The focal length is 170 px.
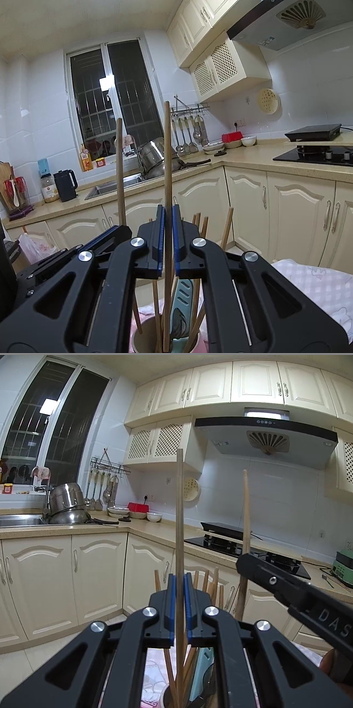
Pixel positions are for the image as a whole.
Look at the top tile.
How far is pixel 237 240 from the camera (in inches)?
49.04

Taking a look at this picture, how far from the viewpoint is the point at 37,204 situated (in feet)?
3.468

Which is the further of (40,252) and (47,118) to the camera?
(47,118)

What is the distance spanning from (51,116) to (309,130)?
1.931 metres

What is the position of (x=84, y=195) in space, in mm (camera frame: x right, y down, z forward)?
(-684, 149, 1114)

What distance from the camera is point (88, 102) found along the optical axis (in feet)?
4.486

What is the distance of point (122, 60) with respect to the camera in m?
1.397

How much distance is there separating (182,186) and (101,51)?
1.650 metres

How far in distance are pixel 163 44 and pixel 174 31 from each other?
0.213m

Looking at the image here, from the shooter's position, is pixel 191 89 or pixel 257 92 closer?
pixel 257 92

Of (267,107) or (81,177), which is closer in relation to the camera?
(267,107)

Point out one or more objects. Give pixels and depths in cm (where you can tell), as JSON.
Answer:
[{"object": "black hob", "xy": [330, 157]}, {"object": "black kettle", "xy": [65, 185], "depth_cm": 103.6}, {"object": "cup", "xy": [140, 339]}, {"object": "pink checked tablecloth", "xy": [330, 285]}]

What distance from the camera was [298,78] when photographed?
0.790m

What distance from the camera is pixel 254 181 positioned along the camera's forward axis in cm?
89.4

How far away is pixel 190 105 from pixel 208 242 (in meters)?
1.704

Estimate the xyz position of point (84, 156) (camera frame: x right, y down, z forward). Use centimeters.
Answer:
(-83.4, -18.2, 136.1)

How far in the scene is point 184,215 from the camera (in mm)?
1107

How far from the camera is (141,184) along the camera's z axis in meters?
1.063
